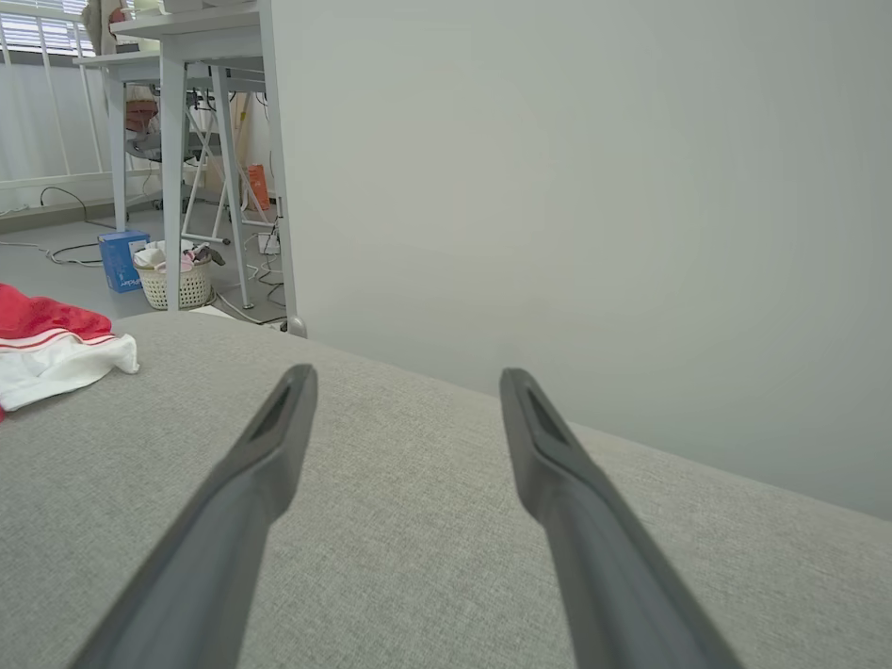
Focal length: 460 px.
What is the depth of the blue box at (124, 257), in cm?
166.4
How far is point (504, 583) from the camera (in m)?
0.22
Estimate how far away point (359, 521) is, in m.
0.26
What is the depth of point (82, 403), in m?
0.36
